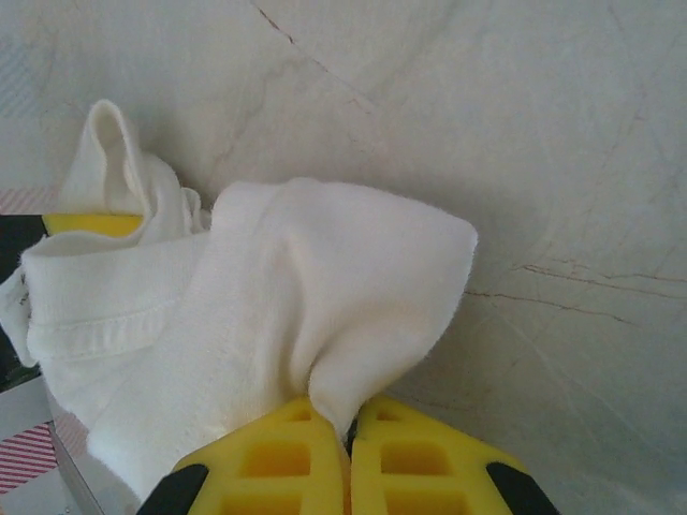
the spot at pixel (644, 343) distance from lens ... 7.1 centimeters
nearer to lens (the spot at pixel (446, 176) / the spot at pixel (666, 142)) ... the spot at pixel (666, 142)
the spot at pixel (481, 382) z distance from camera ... 9.5 centimeters
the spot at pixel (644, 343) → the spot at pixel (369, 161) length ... 6.7 centimeters
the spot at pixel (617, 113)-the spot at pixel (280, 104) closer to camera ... the spot at pixel (617, 113)
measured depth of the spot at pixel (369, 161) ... 10.3 centimeters
